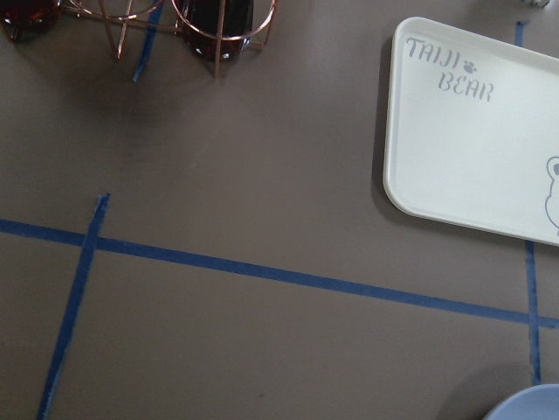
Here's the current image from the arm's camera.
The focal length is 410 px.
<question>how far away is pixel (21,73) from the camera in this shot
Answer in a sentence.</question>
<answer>Pixel (21,73) lies at roughly 34.6 centimetres from the camera.</answer>
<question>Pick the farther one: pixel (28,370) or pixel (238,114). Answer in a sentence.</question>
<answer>Between pixel (28,370) and pixel (238,114), the object deeper in the scene is pixel (238,114).</answer>
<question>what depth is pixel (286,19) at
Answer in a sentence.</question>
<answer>In this image, the depth of pixel (286,19) is roughly 41.1 centimetres.</answer>
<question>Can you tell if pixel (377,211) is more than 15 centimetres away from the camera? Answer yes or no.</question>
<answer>yes</answer>
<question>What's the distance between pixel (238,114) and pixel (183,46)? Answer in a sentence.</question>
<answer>Pixel (183,46) lies at a distance from pixel (238,114) of about 8.4 centimetres.</answer>
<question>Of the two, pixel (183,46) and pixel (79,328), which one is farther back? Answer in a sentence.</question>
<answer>From the camera's viewpoint, the farther of pixel (183,46) and pixel (79,328) is pixel (183,46).</answer>
